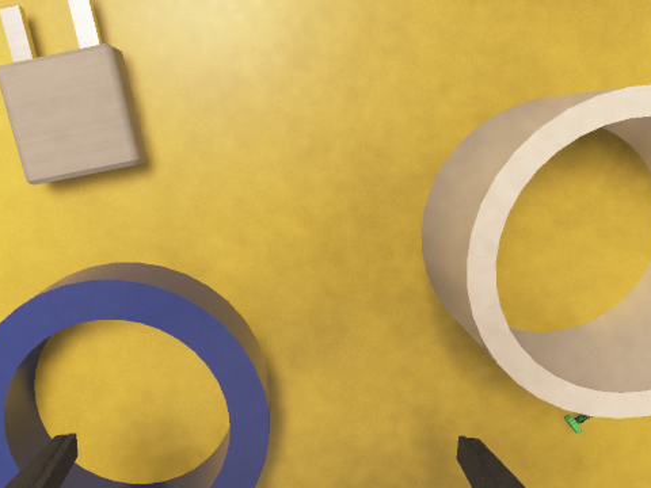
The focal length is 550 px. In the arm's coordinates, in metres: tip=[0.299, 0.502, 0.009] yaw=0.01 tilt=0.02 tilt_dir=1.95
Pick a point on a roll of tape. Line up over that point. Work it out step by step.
Roll of tape: at (126, 296)
Going straight down, the gripper lands at: (269, 361)
Error right in the picture: about -0.045 m
Error up in the picture: about 0.032 m
Picture right, in the arm's axes = (cos(yaw), sin(yaw)) = (cos(0.01), sin(0.01)) = (1.000, 0.010)
Picture up, in the arm's axes = (-sin(yaw), cos(yaw)) = (-0.010, 1.000)
Move = error right * picture right + error up * picture up = -0.045 * (1.000, 0.010) + 0.032 * (-0.010, 1.000) = (-0.045, 0.032) m
Goal = tip + move = (0.299, 0.502) + (-0.045, 0.032) = (0.254, 0.534) m
Distance to move = sqrt((-0.045)^2 + 0.032^2) = 0.055 m
Lined up to begin with (within 0.02 m)? 0.055 >= 0.02, so no
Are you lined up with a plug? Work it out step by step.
Plug: at (68, 102)
Going straight down, the gripper lands at: (269, 361)
Error right in the picture: about -0.063 m
Error up in the picture: about 0.093 m
Picture right, in the arm's axes = (cos(yaw), sin(yaw)) = (cos(0.01), sin(0.01)) = (1.000, 0.010)
Picture up, in the arm's axes = (-sin(yaw), cos(yaw)) = (-0.010, 1.000)
Move = error right * picture right + error up * picture up = -0.063 * (1.000, 0.010) + 0.093 * (-0.010, 1.000) = (-0.064, 0.092) m
Goal = tip + move = (0.299, 0.502) + (-0.064, 0.092) = (0.235, 0.594) m
Distance to move = sqrt((-0.064)^2 + 0.092^2) = 0.112 m
Lined up (within 0.02 m)? 0.112 >= 0.02, so no
